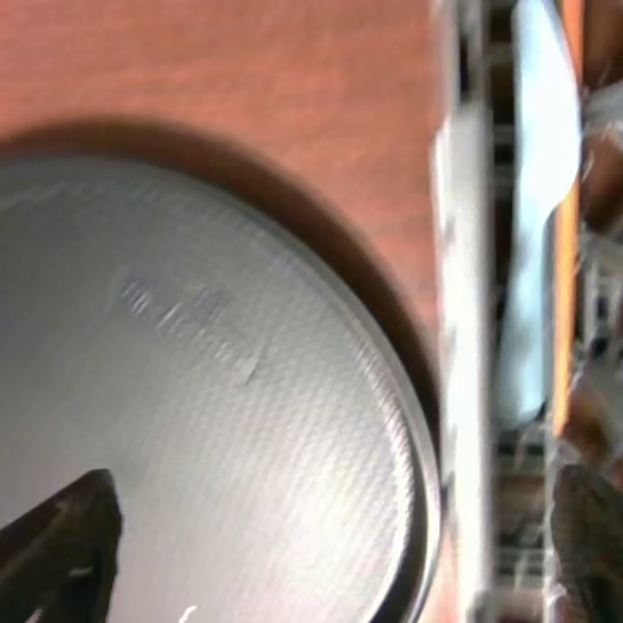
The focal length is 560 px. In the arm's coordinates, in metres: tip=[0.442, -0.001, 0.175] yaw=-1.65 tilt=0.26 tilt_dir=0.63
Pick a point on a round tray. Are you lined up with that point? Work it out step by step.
Round tray: at (94, 322)
Spot straight below the gripper: (406, 295)
Error right in the picture ~ -0.167 m
Error up in the picture ~ -0.020 m
Picture right, in the arm's axes = (cos(yaw), sin(yaw)) = (cos(-1.65), sin(-1.65)) = (-0.079, -0.997)
Picture up, in the arm's axes = (-sin(yaw), cos(yaw)) = (0.997, -0.079)
Move = error right * picture right + error up * picture up = -0.167 * (-0.079, -0.997) + (-0.020) * (0.997, -0.079) = (-0.007, 0.168) m
Goal = tip + move = (0.442, -0.001) + (-0.007, 0.168) = (0.435, 0.167) m
Length of the move = sqrt((-0.007)**2 + 0.168**2) = 0.168 m
Lined up (within 0.02 m)? 0.168 >= 0.02, so no
